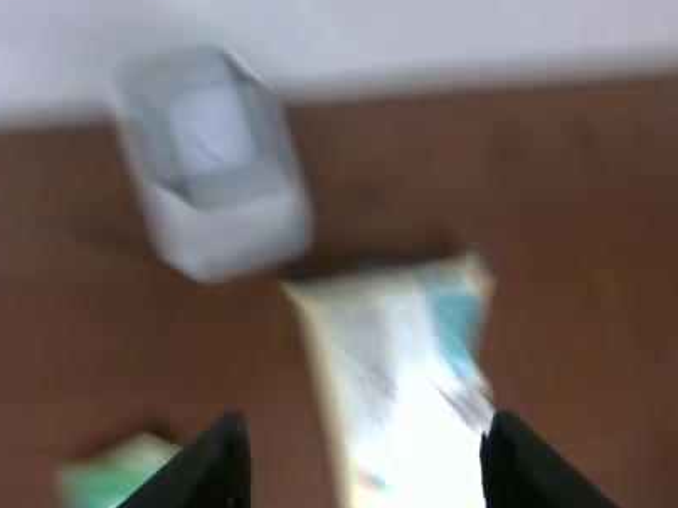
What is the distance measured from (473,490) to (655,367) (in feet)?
0.655

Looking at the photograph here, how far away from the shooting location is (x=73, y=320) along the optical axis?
35.9cm

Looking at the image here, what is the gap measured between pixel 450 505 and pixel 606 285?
0.232m

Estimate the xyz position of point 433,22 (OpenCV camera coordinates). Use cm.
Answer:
(7.6, -18.7, 43.7)

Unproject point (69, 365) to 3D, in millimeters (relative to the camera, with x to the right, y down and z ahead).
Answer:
(-168, 70, 348)

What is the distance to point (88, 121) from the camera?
42.3 centimetres

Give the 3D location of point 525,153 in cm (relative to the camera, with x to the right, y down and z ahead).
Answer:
(16.8, -9.0, 48.3)

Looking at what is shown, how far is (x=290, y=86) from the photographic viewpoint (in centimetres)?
46.4

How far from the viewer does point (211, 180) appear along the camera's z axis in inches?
13.53

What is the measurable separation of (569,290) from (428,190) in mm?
139

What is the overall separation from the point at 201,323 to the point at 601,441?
29.4 centimetres

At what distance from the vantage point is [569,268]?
0.439 meters

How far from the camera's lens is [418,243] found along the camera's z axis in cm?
42.5

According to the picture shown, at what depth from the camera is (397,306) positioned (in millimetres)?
341

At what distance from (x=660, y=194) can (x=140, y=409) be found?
18.53 inches

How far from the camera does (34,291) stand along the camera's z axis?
363 millimetres

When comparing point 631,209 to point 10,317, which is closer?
point 10,317

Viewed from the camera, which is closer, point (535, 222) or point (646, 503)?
point (646, 503)

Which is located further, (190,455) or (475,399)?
(475,399)

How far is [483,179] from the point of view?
46.3cm

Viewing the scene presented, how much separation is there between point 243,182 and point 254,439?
16.2cm

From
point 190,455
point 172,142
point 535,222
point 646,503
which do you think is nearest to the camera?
point 190,455

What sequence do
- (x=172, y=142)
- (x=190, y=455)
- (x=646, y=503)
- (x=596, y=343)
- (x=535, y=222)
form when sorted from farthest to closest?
1. (x=535, y=222)
2. (x=596, y=343)
3. (x=646, y=503)
4. (x=172, y=142)
5. (x=190, y=455)
